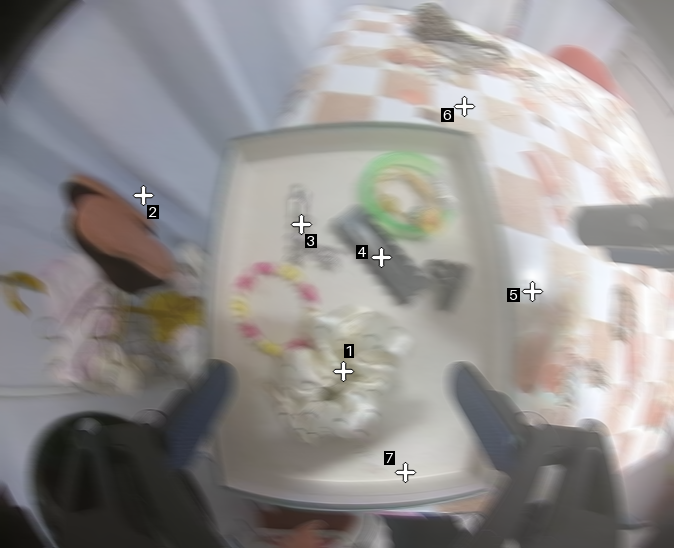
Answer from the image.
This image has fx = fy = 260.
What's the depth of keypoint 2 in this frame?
39cm
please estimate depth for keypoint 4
19cm
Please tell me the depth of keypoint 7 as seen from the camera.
16cm
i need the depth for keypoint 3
20cm
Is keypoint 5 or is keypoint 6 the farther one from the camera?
keypoint 6
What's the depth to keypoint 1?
16cm
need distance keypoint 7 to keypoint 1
10cm
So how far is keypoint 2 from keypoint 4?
50cm
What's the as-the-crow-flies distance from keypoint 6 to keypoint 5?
22cm
